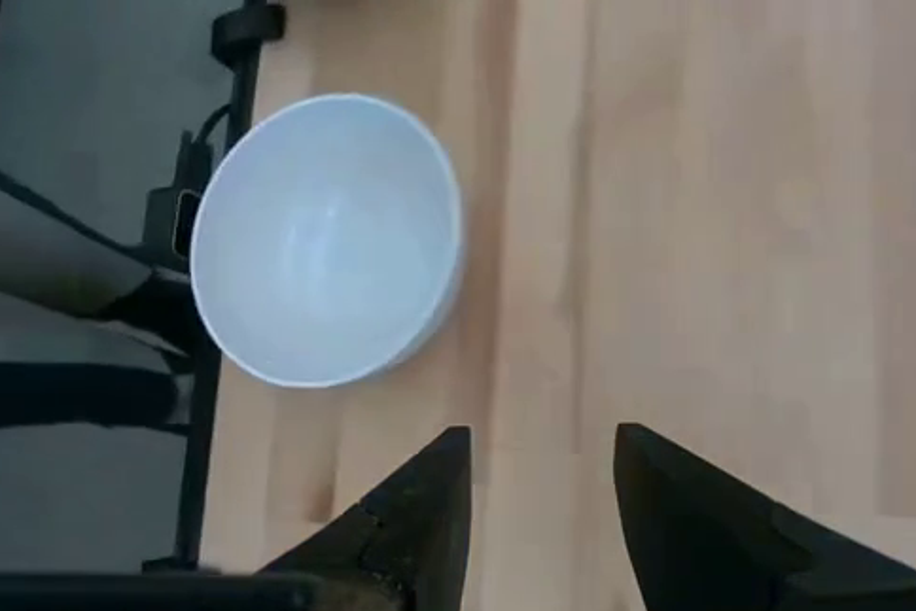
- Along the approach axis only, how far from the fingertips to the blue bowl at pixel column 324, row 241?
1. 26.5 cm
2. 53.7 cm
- 1. 26.5 cm
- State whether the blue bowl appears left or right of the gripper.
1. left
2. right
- 1. left
